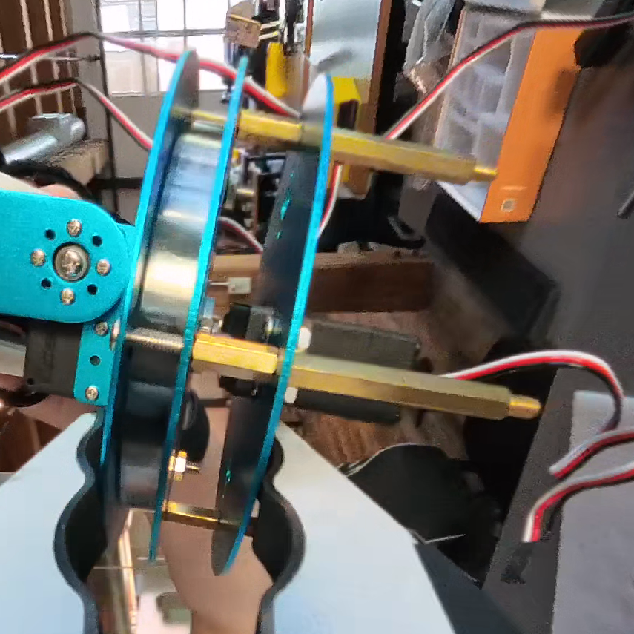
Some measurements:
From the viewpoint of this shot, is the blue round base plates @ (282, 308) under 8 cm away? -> nope
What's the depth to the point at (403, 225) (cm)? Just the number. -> 276.0
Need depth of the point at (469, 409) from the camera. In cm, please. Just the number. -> 11.4
